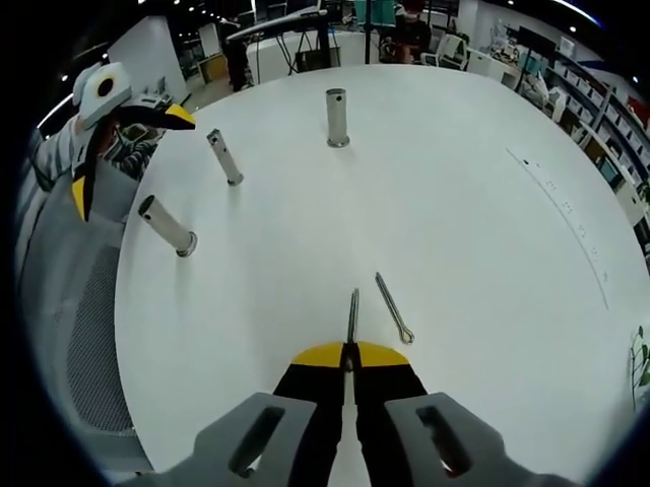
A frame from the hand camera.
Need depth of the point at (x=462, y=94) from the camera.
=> Looks like 33.2 cm.
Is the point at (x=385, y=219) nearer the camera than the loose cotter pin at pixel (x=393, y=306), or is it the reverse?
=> That's the loose cotter pin at pixel (x=393, y=306).
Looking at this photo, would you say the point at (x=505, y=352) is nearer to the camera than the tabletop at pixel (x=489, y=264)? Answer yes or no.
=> Yes
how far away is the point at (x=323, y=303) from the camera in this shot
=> I'd estimate 14.0 cm.
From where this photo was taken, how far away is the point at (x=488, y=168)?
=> 20.2 cm.
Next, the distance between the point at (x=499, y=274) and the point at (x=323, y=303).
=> I get 14.3 cm.
